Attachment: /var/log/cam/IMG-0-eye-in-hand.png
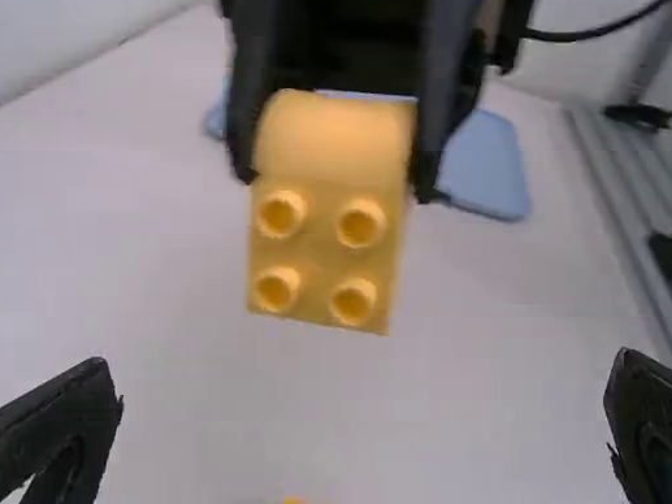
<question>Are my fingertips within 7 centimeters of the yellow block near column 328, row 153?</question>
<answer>yes</answer>
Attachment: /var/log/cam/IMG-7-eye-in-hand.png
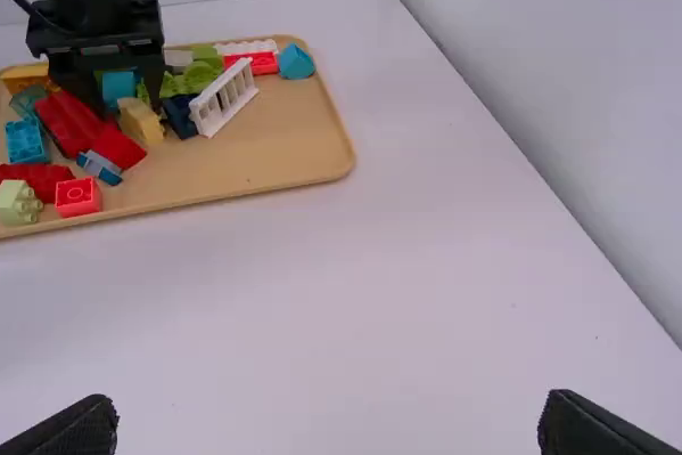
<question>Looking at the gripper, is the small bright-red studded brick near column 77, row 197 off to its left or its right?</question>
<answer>Looks like left.</answer>
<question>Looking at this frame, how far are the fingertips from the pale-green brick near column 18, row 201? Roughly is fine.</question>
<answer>40 centimeters in a straight line.</answer>
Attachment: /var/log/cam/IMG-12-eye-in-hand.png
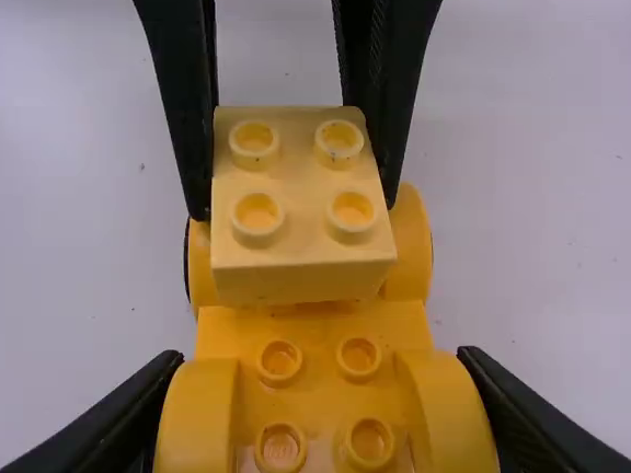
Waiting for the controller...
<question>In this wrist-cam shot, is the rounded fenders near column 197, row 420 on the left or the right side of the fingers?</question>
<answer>I'm going with left.</answer>
